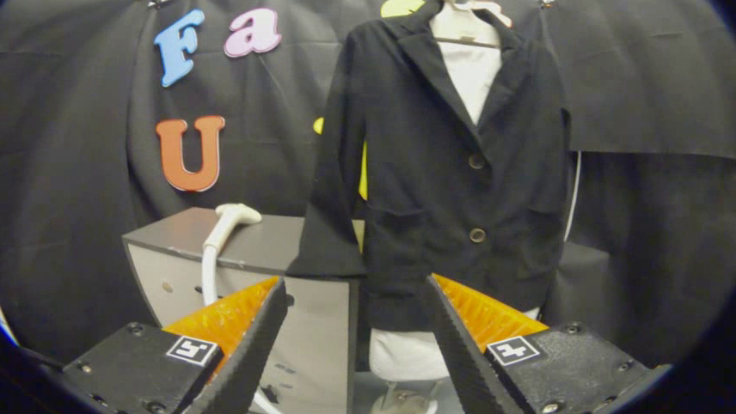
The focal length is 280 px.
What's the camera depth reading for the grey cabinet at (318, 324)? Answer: Looks like 449 mm.
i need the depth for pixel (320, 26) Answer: That's 679 mm.
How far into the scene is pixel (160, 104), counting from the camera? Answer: Its depth is about 694 mm.
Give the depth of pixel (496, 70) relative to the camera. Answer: I'd estimate 360 mm.
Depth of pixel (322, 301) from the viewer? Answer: 431 mm, roughly.
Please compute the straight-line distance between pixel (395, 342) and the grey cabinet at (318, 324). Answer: 138 mm or so.
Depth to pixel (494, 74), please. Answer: 361 mm or so.
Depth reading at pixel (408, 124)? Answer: The camera is 363 mm from pixel (408, 124).
